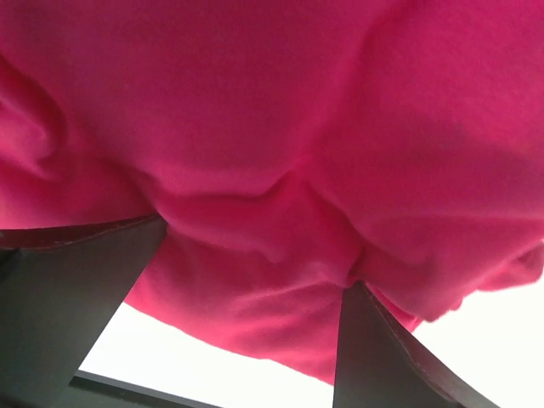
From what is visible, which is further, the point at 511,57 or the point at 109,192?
the point at 109,192

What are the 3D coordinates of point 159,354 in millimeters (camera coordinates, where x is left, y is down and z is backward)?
(85, 111, -261)

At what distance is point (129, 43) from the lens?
10.3 cm

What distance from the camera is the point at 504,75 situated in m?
0.093

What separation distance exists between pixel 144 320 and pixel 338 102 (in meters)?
0.204

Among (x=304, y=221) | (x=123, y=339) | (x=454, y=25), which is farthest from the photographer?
(x=123, y=339)

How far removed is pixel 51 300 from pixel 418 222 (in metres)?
0.110

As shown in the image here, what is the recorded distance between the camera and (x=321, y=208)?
0.399ft

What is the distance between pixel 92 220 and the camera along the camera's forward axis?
13.5 centimetres

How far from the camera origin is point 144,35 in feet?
0.330

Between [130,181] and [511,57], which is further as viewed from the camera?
[130,181]

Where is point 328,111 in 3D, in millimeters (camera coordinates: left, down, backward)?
(-19, -33, -108)

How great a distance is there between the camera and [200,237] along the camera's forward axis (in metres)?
0.132

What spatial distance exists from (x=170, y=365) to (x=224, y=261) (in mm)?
181

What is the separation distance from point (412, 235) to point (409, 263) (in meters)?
0.011

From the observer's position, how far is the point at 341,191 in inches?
4.57

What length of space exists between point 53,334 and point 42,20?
0.093 m

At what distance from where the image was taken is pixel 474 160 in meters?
0.102

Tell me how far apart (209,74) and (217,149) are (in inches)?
0.92

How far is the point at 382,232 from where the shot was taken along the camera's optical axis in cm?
11.6

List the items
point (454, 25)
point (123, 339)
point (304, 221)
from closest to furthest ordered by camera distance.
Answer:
point (454, 25) → point (304, 221) → point (123, 339)

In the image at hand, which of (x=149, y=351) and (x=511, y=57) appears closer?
(x=511, y=57)

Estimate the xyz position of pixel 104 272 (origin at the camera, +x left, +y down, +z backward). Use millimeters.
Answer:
(51, 19, -105)
